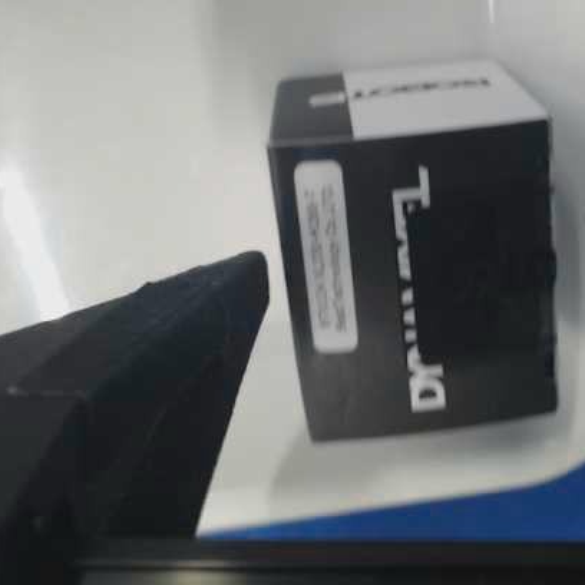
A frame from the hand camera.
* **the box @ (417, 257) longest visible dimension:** 6.9 centimeters
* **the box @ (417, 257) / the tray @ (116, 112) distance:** 8.8 centimeters
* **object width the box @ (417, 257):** 4.3 centimeters
